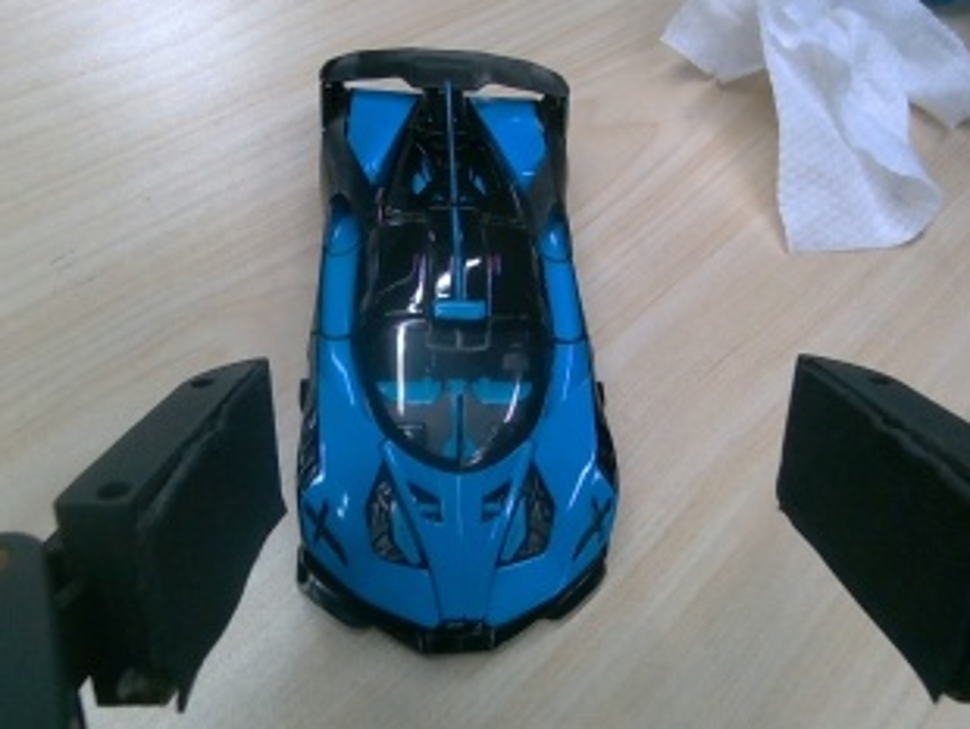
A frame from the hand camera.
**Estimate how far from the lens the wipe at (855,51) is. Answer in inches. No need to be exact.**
About 10 inches.

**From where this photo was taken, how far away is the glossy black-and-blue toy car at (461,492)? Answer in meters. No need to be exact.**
About 0.14 meters.

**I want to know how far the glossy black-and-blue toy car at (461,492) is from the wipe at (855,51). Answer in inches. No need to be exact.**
About 9 inches.

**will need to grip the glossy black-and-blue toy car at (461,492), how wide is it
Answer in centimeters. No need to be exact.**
About 6 centimeters.

